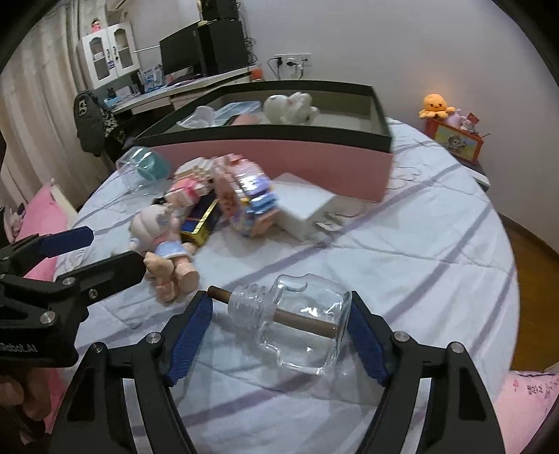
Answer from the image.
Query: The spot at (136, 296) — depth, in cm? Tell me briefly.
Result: Estimated at 12.9 cm.
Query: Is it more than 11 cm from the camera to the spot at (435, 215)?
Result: yes
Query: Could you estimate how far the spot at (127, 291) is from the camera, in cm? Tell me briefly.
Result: 13.2 cm, roughly.
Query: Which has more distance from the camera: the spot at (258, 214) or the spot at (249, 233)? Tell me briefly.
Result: The spot at (249, 233), I'd say.
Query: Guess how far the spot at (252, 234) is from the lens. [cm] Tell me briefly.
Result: Roughly 15.1 cm.
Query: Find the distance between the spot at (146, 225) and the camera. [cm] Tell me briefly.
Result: Approximately 13.3 cm.
